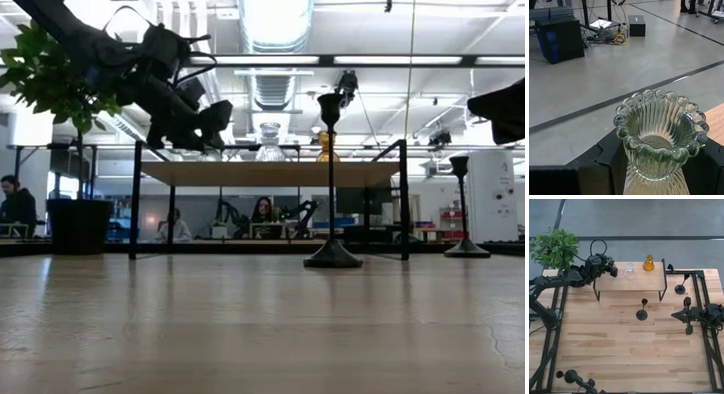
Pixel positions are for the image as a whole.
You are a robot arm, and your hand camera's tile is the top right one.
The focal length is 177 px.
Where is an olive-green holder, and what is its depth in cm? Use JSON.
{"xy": [660, 135], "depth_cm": 9.0}
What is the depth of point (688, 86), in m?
1.966
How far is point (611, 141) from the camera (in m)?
0.079
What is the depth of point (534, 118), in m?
1.519
